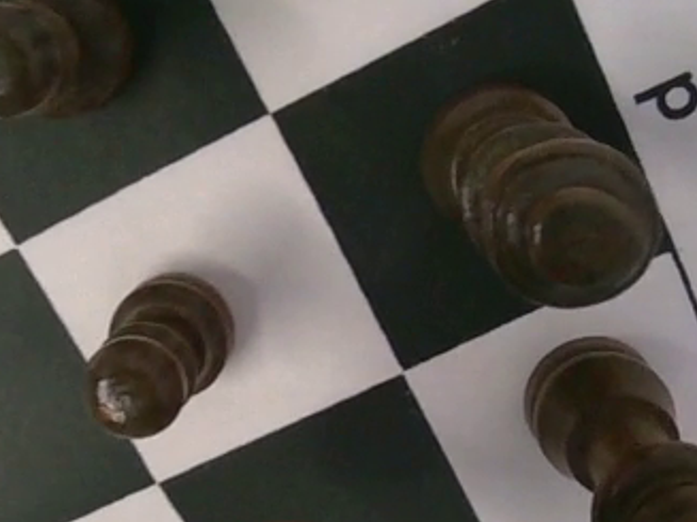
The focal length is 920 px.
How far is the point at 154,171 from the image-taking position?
0.113 m

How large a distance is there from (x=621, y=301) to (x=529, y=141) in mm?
45

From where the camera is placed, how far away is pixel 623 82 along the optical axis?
0.366 feet

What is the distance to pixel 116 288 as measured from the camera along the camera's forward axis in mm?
117

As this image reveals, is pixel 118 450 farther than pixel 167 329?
Yes

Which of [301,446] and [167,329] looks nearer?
[167,329]

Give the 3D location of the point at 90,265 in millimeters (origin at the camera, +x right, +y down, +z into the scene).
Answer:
(-33, 1, 116)

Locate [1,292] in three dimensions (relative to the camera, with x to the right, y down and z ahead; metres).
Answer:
(-0.046, 0.004, 0.117)

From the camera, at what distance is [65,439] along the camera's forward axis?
122 mm

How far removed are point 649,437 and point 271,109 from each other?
2.25 inches

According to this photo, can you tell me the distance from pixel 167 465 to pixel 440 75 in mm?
63

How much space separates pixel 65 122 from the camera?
11.2 cm

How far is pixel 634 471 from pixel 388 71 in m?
0.053

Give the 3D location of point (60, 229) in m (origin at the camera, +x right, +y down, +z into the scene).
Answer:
(-0.037, -0.004, 0.115)

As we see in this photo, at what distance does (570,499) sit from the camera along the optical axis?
4.94 inches

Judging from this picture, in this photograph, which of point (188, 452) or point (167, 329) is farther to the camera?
point (188, 452)

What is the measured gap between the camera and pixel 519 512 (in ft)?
0.413

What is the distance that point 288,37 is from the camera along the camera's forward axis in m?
0.110

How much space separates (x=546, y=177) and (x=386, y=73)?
4.6 centimetres

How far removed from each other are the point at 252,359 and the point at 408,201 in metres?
0.029

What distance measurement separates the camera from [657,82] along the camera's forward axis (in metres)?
0.112
